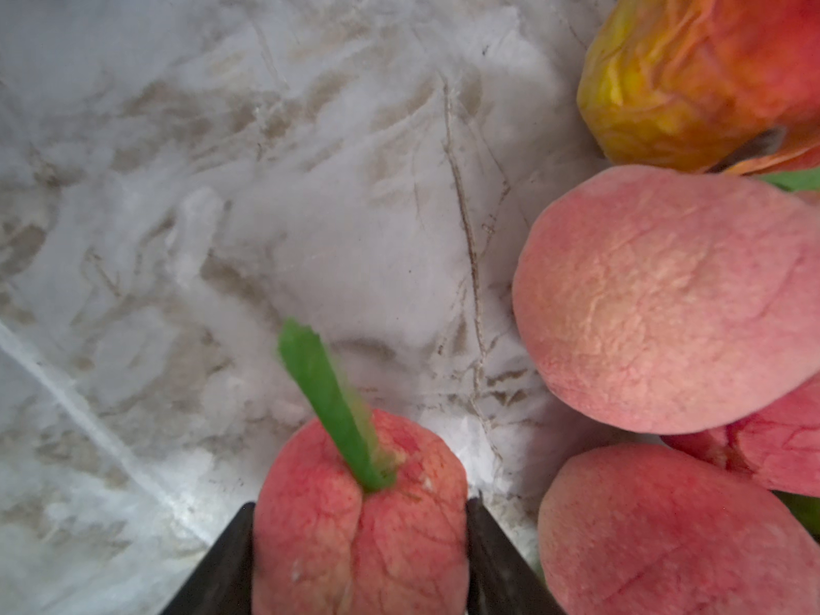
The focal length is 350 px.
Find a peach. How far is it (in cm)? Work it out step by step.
Location: (691, 285)
Opposite edges: (672, 433), (702, 176)
Span in the image = √((702 − 672)² + (433 − 176)²) = 259 px
Real span ≈ 5.7 cm
Distance = focal length × real span ÷ span in the image = 350 × 5.7 ÷ 259 = 7.7 cm
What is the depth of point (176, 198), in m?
0.108
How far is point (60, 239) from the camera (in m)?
0.104
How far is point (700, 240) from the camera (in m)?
0.071
